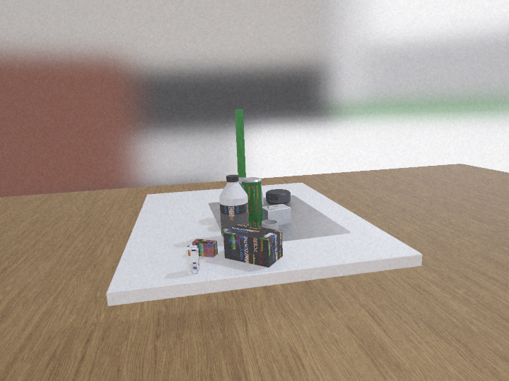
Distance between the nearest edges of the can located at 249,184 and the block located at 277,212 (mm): 7 millimetres
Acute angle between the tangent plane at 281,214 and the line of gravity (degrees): 0 deg
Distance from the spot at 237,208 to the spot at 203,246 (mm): 120 millimetres
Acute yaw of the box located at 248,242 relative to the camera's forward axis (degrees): 59 deg
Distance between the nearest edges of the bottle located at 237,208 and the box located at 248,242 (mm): 27 millimetres
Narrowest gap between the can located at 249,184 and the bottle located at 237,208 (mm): 48 millimetres
